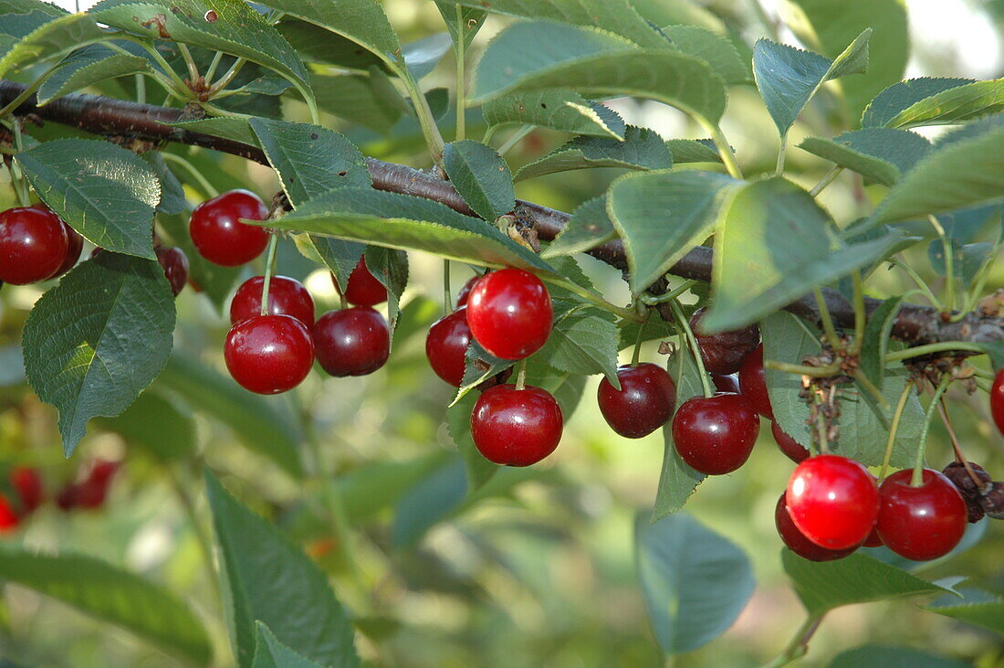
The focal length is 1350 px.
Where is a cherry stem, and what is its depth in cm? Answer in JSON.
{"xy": [894, 429], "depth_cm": 31.2}
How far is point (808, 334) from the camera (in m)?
0.322
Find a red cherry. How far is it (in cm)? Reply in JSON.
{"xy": [832, 502], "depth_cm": 29.9}
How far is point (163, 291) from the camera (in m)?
0.378
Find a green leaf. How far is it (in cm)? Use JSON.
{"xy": [409, 227], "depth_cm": 27.4}
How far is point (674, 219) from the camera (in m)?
0.264
